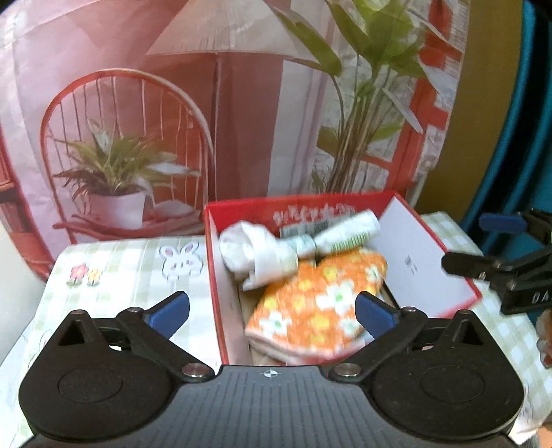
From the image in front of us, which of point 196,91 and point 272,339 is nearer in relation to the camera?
point 272,339

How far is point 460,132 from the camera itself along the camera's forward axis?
1.404ft

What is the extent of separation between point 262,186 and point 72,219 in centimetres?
46.7

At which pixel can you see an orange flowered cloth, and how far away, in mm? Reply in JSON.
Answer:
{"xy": [317, 307], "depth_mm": 286}

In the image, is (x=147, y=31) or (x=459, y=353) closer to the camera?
(x=459, y=353)

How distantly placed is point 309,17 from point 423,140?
346 millimetres

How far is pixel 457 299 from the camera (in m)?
0.25

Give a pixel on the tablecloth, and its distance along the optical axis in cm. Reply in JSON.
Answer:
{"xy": [138, 272], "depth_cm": 37.1}

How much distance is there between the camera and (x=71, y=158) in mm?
391

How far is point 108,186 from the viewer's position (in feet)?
1.43

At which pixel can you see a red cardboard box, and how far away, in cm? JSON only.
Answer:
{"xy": [431, 262], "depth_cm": 30.0}

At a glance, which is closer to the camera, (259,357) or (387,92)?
(259,357)

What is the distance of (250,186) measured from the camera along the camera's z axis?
1.663 feet

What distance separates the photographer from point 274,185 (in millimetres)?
519

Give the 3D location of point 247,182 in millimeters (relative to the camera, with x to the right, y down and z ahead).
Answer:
(-48, -90, 497)

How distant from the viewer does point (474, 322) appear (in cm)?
6.7

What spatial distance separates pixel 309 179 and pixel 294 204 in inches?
7.87

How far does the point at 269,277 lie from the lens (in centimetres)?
29.6

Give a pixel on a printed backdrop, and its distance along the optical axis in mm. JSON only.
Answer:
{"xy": [214, 103], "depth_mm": 384}

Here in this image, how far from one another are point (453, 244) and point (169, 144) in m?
0.61

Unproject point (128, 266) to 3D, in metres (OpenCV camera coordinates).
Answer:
(-0.239, 0.064, 0.378)
